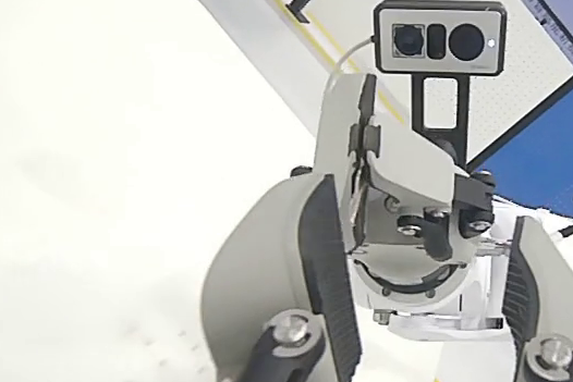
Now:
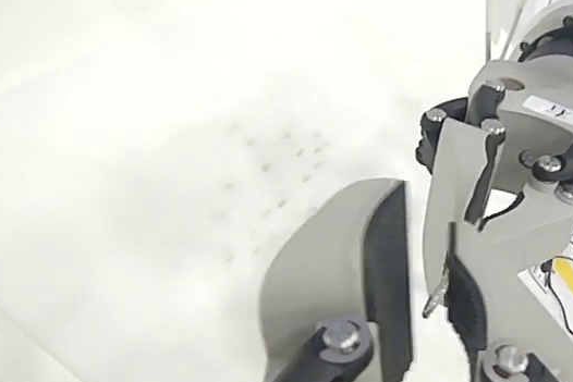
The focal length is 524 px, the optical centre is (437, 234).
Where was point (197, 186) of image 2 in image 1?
out of view
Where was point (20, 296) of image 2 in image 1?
out of view
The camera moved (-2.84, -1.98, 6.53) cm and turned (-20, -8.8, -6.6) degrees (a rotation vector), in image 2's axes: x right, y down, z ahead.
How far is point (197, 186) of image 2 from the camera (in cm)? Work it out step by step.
Match in image 1: out of view, so can't triangulate
Estimated depth: about 29.0 cm
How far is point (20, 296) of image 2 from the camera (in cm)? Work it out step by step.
Match in image 1: out of view, so can't triangulate
Estimated depth: about 21.4 cm
